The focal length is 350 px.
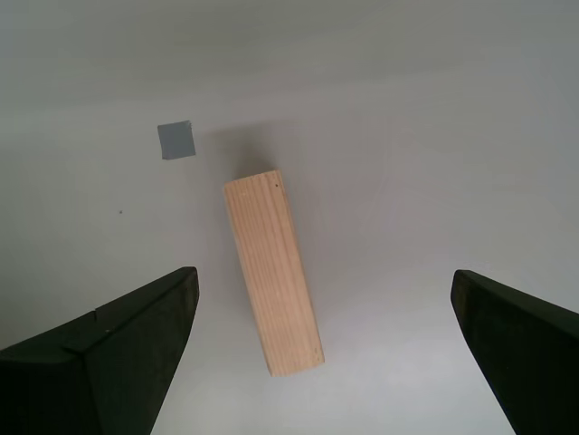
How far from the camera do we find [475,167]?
27.0 cm

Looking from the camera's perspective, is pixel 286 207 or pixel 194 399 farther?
pixel 194 399

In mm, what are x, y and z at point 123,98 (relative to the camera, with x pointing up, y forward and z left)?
(87, 251, 124)

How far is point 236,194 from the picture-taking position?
202 mm

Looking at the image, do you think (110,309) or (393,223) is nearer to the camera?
(110,309)

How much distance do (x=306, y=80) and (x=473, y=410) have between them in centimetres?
30.0

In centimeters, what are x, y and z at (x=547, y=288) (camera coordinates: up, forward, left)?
(-5.5, 28.1, -20.4)

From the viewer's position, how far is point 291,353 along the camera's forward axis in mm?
209

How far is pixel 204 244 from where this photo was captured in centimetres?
26.3

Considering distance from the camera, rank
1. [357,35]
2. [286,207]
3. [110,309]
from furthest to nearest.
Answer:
[357,35]
[286,207]
[110,309]

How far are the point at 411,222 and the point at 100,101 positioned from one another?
24.7 cm

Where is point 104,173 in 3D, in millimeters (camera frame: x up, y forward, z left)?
(34, 254, 139)

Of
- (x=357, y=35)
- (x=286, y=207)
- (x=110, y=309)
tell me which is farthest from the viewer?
(x=357, y=35)

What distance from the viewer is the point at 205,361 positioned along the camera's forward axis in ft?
0.89

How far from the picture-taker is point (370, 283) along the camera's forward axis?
10.88 inches

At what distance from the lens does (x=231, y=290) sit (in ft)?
0.88

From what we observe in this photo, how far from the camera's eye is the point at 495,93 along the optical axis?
26.7 centimetres

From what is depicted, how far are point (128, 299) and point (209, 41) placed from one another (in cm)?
22.6

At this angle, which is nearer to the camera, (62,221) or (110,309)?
(110,309)

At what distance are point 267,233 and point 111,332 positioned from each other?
0.459 ft

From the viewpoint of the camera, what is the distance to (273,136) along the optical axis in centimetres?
26.0

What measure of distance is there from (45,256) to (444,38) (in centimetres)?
33.7

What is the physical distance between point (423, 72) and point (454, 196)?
9.7 centimetres
